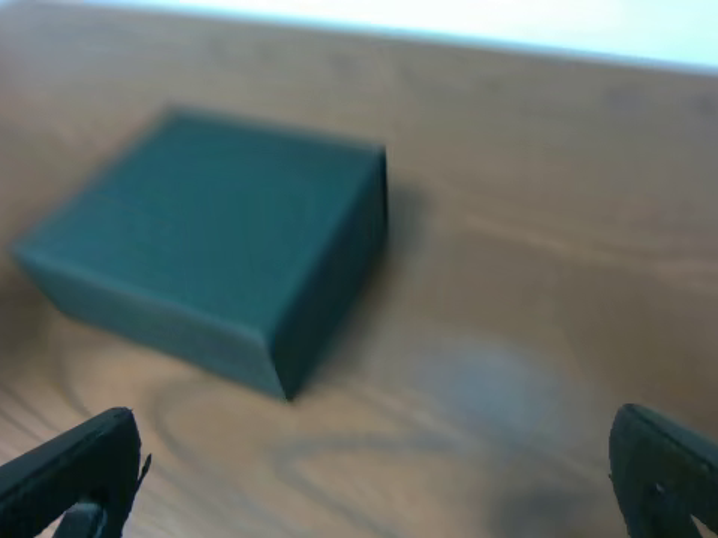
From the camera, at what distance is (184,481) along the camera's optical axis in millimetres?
295

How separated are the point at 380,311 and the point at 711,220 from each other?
11.23 inches

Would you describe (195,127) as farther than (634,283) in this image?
Yes

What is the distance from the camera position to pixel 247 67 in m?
0.615

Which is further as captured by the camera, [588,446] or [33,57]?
[33,57]

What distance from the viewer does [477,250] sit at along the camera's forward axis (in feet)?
1.289

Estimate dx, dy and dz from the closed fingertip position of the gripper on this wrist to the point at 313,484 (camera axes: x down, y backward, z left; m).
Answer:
(0.093, -0.192, 0.028)

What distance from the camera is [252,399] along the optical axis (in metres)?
0.325

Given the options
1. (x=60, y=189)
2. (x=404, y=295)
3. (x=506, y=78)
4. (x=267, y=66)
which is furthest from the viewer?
(x=267, y=66)

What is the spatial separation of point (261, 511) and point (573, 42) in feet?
2.018

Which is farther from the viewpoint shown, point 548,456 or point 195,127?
point 195,127

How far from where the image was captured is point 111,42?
69.9cm

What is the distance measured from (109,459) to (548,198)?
409mm

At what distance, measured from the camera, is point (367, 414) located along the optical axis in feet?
1.024

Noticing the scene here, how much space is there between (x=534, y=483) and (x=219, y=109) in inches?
19.34

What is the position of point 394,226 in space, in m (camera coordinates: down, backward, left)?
(-0.037, -0.419, -0.030)

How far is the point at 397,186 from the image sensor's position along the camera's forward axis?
451mm

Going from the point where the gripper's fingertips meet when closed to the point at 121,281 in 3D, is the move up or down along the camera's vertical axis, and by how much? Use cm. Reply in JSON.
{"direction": "up", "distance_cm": 2.7}

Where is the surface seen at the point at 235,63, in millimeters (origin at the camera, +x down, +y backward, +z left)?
(-266, -626, 159)

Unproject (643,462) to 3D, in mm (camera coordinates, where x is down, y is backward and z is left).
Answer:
(33, -81, -48)

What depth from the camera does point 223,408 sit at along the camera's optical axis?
0.322 metres

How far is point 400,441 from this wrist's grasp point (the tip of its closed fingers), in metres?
0.218

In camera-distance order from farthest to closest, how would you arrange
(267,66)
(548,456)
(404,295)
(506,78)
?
(267,66) → (506,78) → (404,295) → (548,456)

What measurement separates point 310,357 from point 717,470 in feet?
0.908

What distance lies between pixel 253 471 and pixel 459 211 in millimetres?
263

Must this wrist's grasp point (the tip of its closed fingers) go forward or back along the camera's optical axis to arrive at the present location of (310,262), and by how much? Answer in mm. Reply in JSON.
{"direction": "forward", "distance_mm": 194}

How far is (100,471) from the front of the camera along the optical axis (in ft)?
0.280
